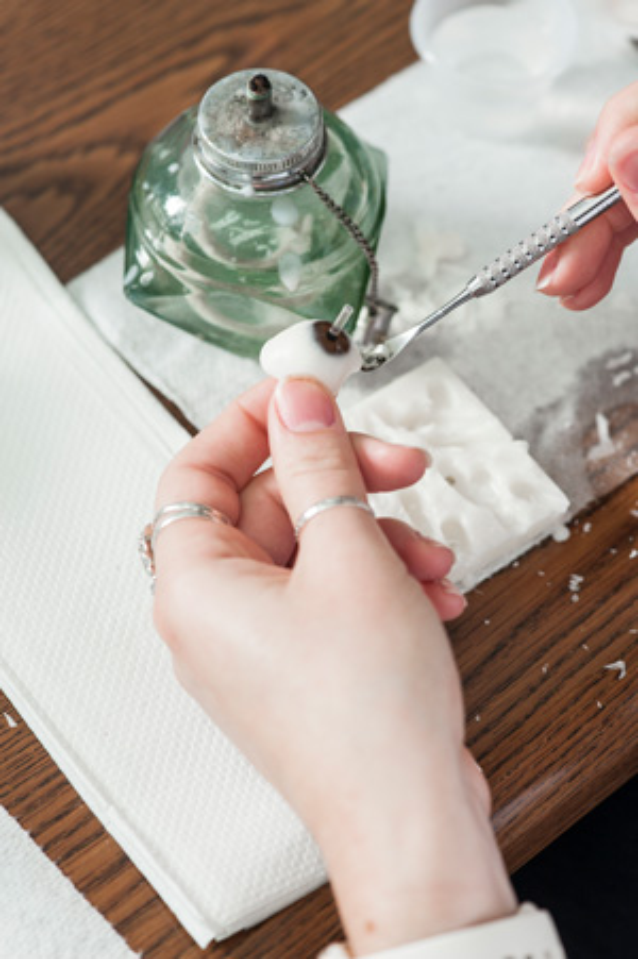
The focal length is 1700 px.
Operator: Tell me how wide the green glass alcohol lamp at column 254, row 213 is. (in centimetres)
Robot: 7.8
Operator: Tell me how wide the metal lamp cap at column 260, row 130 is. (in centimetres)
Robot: 3.6
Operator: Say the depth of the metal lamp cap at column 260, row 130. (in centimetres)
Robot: 48.3
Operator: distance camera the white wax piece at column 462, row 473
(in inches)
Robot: 20.5
